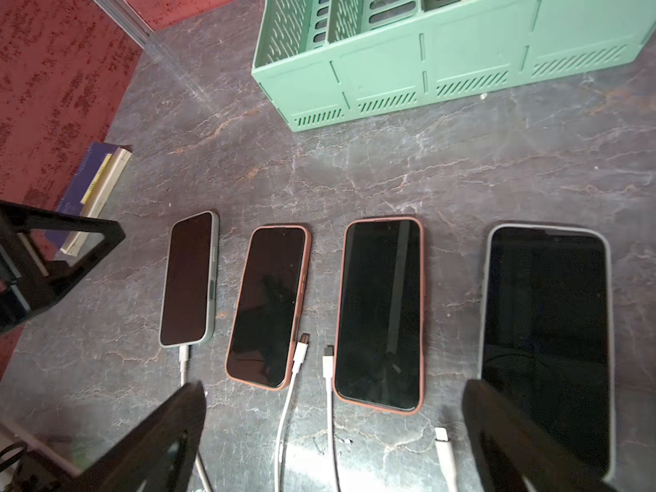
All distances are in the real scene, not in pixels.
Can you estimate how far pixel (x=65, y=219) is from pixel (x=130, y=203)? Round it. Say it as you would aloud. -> eleven inches
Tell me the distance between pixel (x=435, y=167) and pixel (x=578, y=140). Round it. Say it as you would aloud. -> four inches
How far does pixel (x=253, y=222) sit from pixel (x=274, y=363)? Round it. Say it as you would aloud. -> six inches
